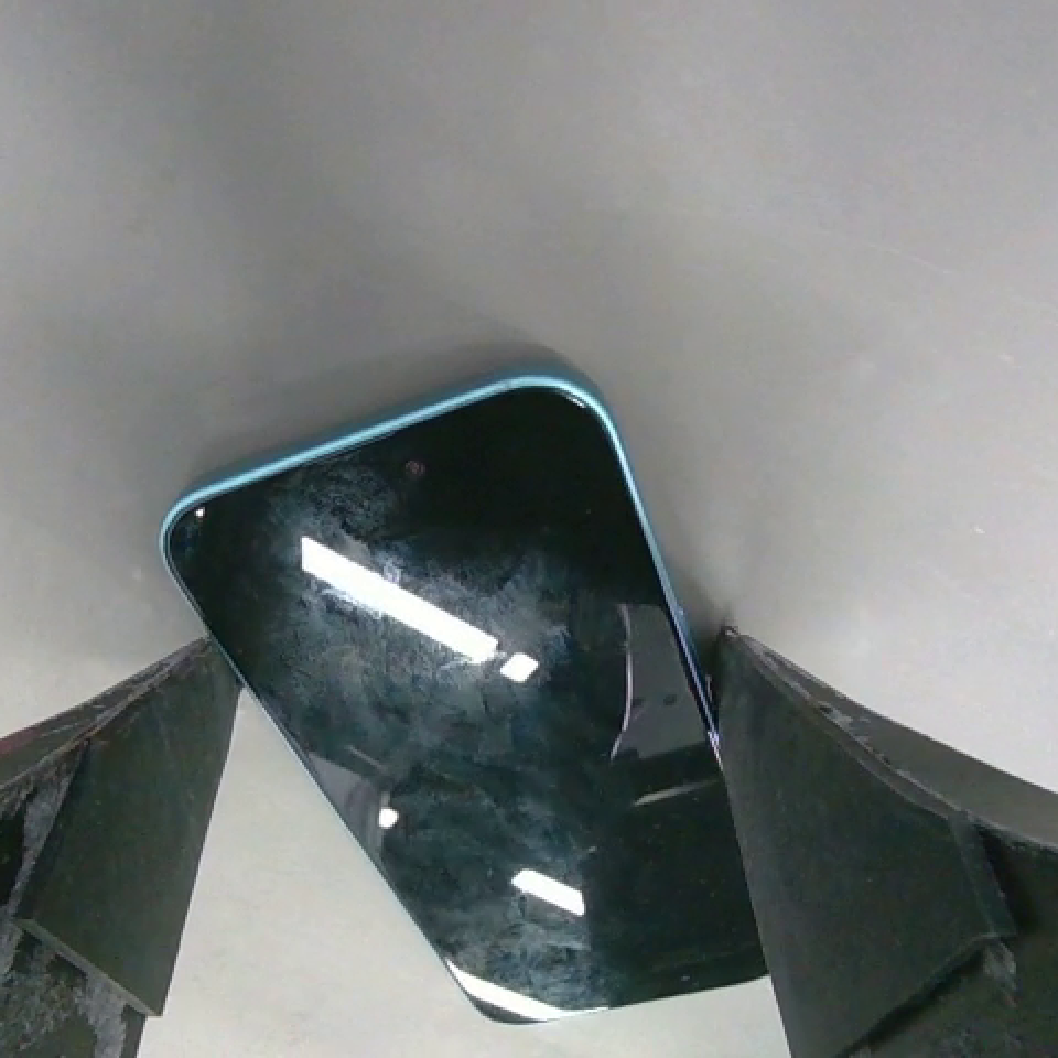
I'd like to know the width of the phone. roughly 7.0 centimeters
